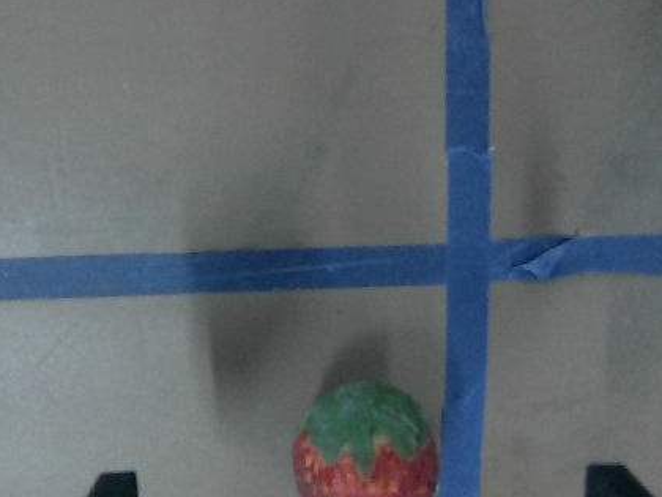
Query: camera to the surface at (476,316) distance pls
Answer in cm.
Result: 17.4 cm, roughly.
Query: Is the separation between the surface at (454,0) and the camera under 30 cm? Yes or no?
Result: yes
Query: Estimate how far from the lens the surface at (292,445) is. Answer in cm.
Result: About 17.9 cm from the camera.
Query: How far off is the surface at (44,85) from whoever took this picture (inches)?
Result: Its depth is about 6.1 in.
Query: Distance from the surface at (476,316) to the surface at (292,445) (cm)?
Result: About 5.4 cm.
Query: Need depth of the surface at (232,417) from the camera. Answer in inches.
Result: 6.9 in.
